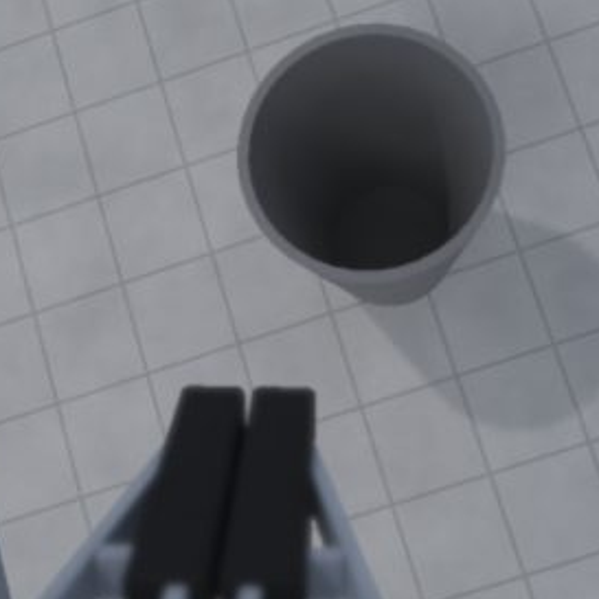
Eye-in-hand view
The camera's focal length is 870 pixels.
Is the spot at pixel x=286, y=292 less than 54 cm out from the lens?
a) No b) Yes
b
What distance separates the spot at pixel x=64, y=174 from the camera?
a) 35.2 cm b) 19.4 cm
a
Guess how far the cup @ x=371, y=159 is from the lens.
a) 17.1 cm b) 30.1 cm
b
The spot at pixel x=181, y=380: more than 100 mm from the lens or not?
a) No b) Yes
b
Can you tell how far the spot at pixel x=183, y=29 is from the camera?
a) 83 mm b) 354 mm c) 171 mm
b
